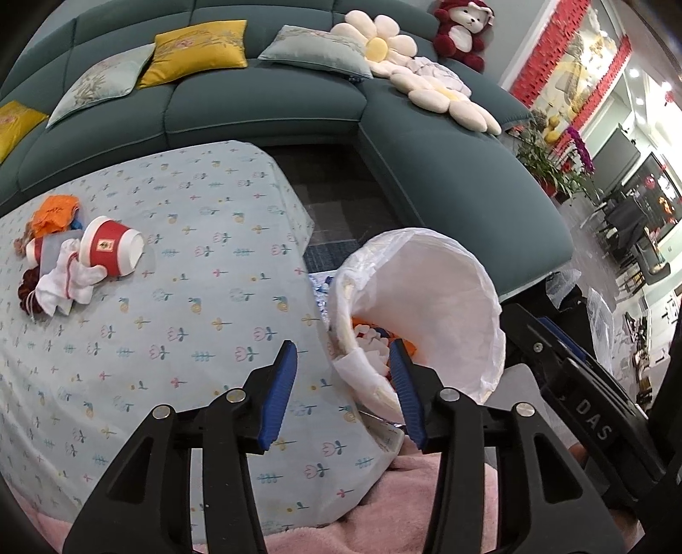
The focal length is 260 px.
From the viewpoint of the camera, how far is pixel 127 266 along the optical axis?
0.767ft

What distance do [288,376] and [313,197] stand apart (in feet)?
3.227

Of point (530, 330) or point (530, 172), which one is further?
point (530, 172)

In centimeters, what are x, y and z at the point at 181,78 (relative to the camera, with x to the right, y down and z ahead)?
(-58.8, -73.0, 61.6)

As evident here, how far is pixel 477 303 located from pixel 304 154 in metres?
1.058

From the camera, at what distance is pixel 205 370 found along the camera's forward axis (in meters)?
0.224

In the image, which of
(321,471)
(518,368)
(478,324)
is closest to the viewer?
(321,471)

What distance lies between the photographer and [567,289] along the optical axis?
0.722 metres

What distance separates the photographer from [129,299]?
231mm

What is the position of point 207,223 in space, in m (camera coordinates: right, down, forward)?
(-0.177, -0.071, 0.309)

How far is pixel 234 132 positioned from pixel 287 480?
0.880m

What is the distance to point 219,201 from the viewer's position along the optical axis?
33.2 cm

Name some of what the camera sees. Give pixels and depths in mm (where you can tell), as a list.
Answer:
- tipped red paper cup (111, 250)
- trash bin (481, 298): 357 mm
- orange wrapper (54, 209)
- table (204, 306): 256 mm

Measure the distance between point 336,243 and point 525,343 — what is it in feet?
2.717

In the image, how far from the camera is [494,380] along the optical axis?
0.893ft

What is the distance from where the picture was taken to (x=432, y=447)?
0.063 metres

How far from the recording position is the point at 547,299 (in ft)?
2.298

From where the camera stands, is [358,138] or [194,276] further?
[358,138]
